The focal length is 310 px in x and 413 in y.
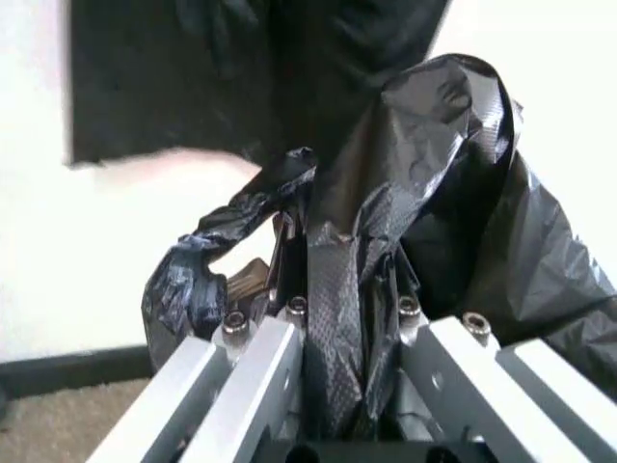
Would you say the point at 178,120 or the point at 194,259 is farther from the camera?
the point at 178,120

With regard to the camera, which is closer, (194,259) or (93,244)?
(194,259)

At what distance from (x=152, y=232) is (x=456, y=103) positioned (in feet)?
1.149

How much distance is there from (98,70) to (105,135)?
41 mm

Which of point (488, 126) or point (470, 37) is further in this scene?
point (470, 37)

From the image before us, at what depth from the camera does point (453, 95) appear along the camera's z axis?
122 millimetres

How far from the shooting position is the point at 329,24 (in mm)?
296

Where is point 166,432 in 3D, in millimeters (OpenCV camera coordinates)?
(-29, 30, 63)

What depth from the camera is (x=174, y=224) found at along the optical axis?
37.7cm

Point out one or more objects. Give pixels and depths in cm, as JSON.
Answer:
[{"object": "wall", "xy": [87, 260], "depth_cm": 35.5}]

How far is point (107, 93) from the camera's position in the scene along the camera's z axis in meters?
0.224

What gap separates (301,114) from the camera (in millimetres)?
340

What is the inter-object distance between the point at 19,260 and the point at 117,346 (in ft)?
0.493

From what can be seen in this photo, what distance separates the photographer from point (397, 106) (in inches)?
4.89

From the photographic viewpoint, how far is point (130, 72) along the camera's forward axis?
225mm

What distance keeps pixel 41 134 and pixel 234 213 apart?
0.263 metres

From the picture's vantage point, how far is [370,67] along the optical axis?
12.49 inches

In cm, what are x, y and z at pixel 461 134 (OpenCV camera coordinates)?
(5.8, -2.8, 11.6)
